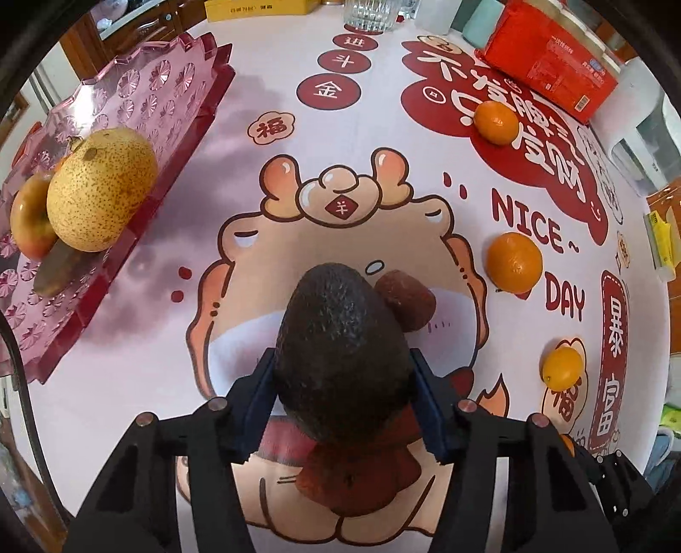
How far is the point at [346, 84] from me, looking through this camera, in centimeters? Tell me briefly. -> Looking through the camera, the point at [346, 84] is about 18.2 centimeters away.
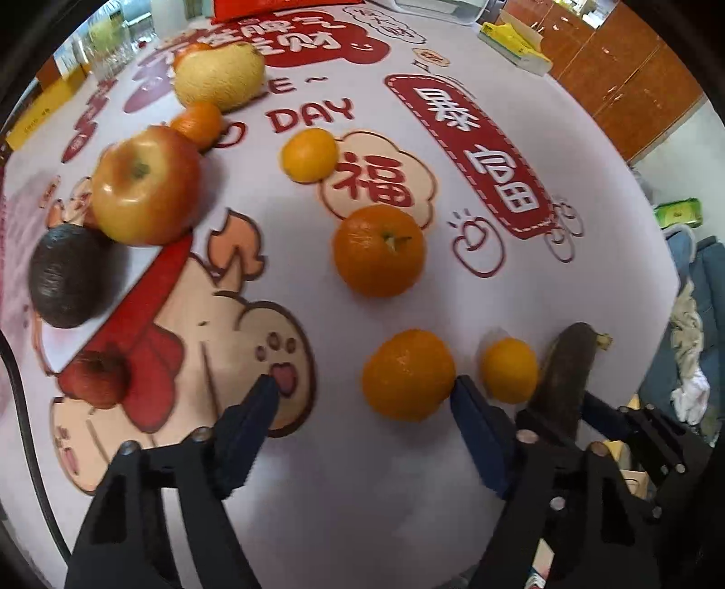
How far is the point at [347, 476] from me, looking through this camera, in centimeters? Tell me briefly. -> Looking through the camera, the point at [347, 476] is about 11.8 centimeters away.
